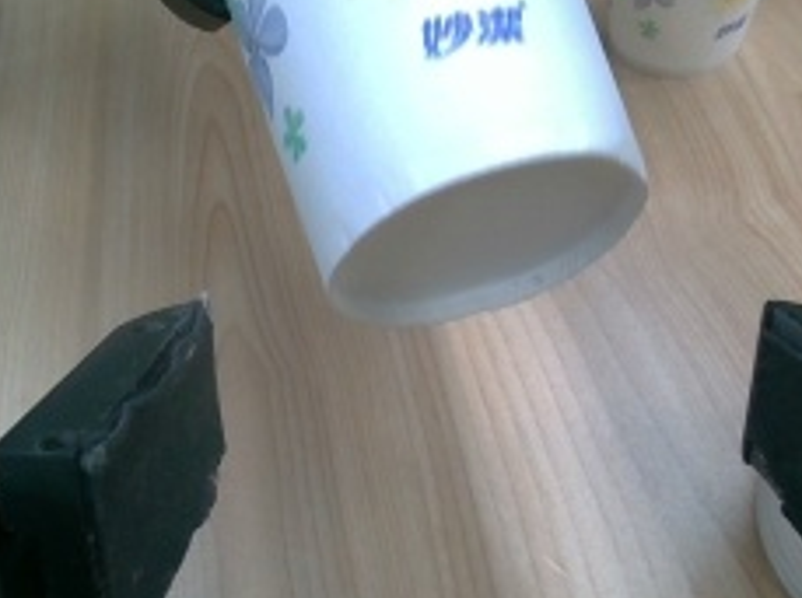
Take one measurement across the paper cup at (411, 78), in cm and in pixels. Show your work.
Real size ≈ 5.0 cm
Edge pixels: (269, 128), (590, 16)
Size in the image = √((590 - 269)² + (128 - 16)²) = 340 px
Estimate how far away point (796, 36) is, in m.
0.303
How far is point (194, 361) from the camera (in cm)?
8.7
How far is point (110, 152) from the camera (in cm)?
31.6
